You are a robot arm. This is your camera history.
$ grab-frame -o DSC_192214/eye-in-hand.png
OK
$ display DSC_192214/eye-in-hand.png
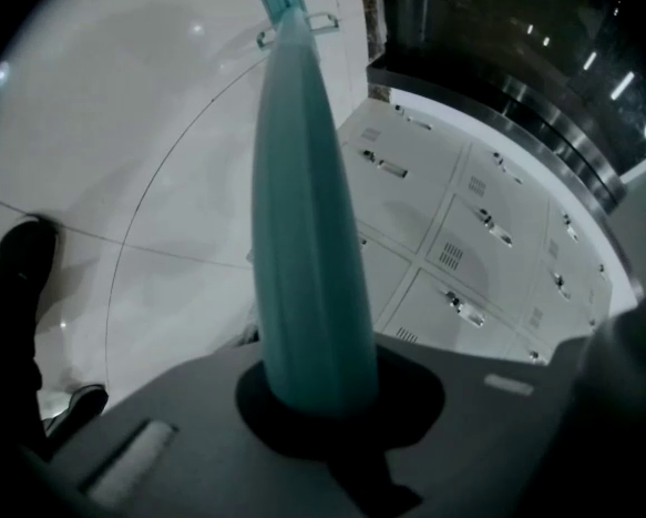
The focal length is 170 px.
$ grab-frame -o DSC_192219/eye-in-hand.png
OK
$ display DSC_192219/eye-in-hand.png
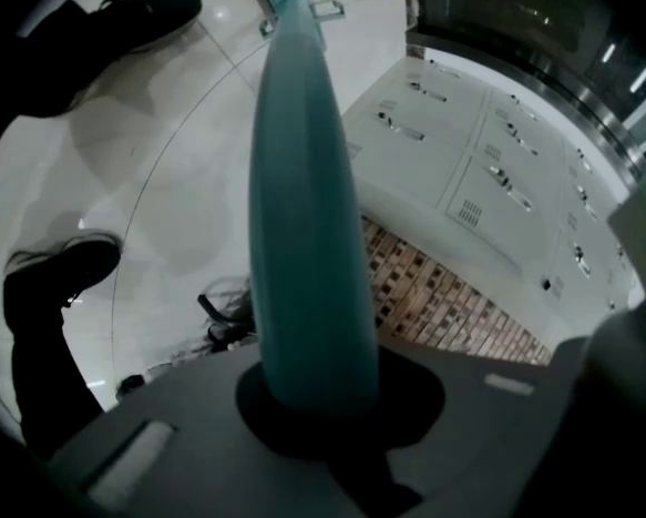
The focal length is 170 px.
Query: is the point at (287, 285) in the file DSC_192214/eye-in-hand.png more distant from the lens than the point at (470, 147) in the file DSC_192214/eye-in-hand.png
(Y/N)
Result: N
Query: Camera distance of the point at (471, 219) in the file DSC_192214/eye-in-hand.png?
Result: Maybe 16.2 inches.
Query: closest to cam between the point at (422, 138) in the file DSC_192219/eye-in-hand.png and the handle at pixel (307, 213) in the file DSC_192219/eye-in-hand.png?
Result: The handle at pixel (307, 213) in the file DSC_192219/eye-in-hand.png is nearer the lens.
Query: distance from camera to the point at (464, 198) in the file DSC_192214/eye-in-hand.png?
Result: It's roughly 16.8 inches from the lens.
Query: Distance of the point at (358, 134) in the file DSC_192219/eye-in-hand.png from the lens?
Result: 20.0 inches, roughly.
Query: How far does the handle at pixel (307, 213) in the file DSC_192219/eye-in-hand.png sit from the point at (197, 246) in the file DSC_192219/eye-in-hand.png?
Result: About 19.6 inches apart.
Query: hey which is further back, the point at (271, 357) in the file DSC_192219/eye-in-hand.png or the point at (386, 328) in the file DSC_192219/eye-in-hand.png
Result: The point at (386, 328) in the file DSC_192219/eye-in-hand.png sits farther back.
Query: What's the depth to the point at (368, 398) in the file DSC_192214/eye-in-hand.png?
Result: Roughly 2.4 inches.
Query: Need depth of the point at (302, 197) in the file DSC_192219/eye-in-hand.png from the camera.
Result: It's 3.0 inches away.
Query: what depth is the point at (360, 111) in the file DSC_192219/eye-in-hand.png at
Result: The point at (360, 111) in the file DSC_192219/eye-in-hand.png sits about 20.4 inches away.
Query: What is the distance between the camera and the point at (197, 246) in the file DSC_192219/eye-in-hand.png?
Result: 16.7 inches or so.
